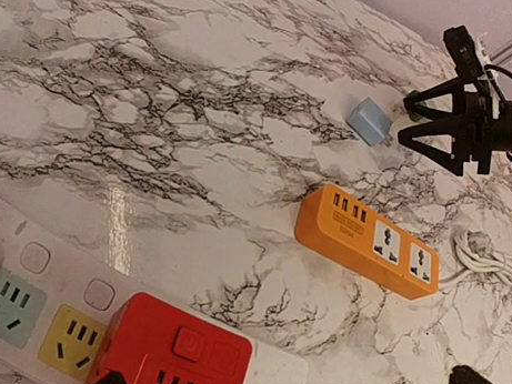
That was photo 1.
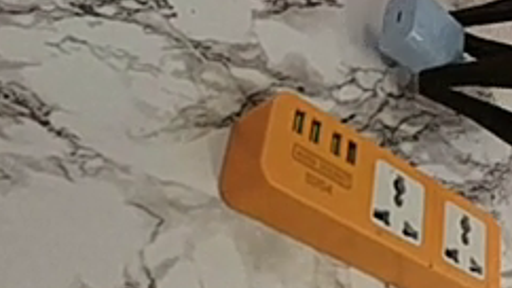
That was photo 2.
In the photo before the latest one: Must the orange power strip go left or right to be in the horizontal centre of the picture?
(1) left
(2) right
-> 1
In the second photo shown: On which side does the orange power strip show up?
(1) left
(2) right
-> 2
